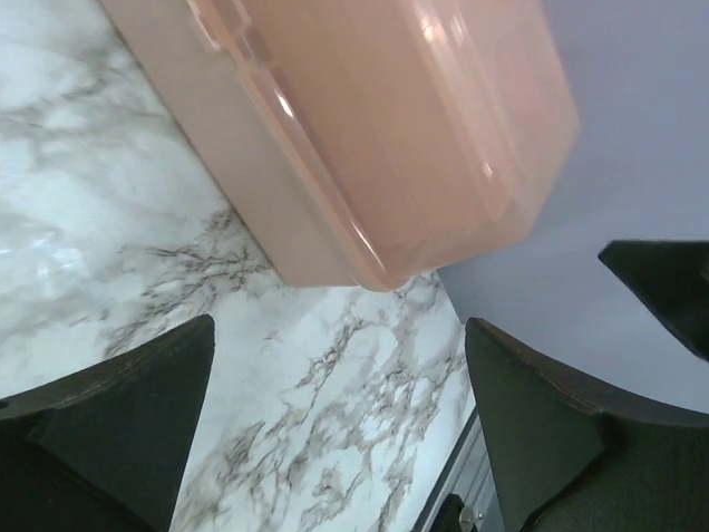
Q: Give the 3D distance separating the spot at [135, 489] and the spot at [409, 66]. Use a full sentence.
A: Going straight from the spot at [135, 489] to the spot at [409, 66] covers 22.4 cm.
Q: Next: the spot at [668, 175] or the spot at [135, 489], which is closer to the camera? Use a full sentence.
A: In the comparison between the spot at [668, 175] and the spot at [135, 489], the closer to the camera is the spot at [135, 489].
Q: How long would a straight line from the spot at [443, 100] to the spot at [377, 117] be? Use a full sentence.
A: As the crow flies, the spot at [443, 100] to the spot at [377, 117] is 4.0 cm.
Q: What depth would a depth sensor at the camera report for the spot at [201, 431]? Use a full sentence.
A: The camera is separated from the spot at [201, 431] by 30.3 cm.
